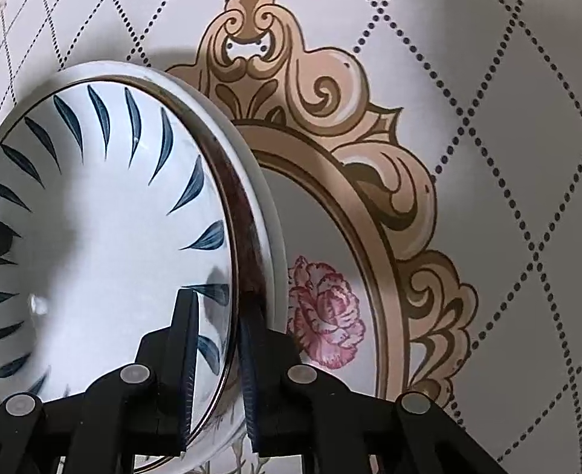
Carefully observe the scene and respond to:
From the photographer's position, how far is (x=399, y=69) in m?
0.146

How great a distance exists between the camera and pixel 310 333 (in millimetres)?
159

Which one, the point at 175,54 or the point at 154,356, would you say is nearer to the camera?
the point at 154,356

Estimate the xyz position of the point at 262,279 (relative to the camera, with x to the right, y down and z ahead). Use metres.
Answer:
(-0.009, 0.014, 0.118)

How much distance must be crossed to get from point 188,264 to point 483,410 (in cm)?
14.7

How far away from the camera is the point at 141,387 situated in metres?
0.071

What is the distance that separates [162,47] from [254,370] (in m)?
0.173

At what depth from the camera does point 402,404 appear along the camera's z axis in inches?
2.92

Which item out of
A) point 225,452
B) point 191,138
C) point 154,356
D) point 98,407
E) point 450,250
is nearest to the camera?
point 98,407

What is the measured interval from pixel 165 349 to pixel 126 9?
0.205 meters

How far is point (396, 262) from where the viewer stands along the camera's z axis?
149mm

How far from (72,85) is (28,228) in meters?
0.086

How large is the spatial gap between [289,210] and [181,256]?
0.050 m

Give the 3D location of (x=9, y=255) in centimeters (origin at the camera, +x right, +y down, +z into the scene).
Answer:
(-15.9, 1.4, 17.0)

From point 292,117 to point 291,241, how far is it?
54 mm

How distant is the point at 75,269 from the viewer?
0.167 meters

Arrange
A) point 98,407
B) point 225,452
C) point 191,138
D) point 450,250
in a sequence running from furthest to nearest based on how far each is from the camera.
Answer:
1. point 225,452
2. point 450,250
3. point 191,138
4. point 98,407

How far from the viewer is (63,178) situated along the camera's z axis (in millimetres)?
163

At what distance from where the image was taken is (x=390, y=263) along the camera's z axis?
150 millimetres

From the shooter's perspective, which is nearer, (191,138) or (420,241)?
(191,138)

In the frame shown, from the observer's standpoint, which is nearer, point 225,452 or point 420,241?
point 420,241

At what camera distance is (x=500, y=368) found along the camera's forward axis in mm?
137

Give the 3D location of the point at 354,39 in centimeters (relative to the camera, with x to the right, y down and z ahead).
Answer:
(3.2, -8.6, 15.0)
